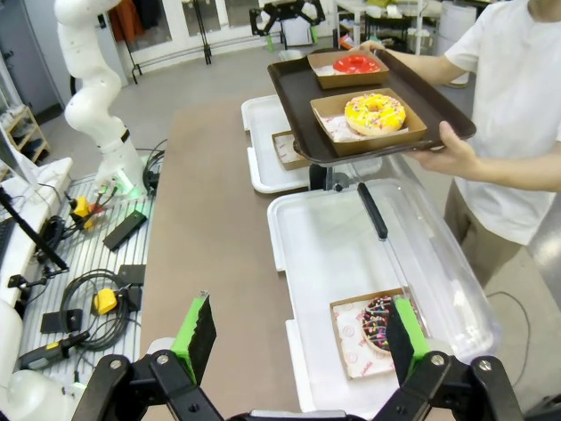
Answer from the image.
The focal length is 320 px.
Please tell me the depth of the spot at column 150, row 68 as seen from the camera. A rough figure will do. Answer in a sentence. I'd say 377 centimetres.
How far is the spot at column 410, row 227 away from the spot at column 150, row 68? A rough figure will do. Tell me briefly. Close to 421 centimetres.
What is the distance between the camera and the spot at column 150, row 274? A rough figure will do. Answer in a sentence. It's 61 centimetres away.
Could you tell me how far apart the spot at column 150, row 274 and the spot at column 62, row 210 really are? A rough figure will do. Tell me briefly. Straight line: 69 centimetres.
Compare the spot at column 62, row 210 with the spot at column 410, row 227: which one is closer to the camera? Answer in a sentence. The nearer one is the spot at column 410, row 227.
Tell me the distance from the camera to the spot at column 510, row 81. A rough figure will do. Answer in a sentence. It's roughly 46 centimetres from the lens.
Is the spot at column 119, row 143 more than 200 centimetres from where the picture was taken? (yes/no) no
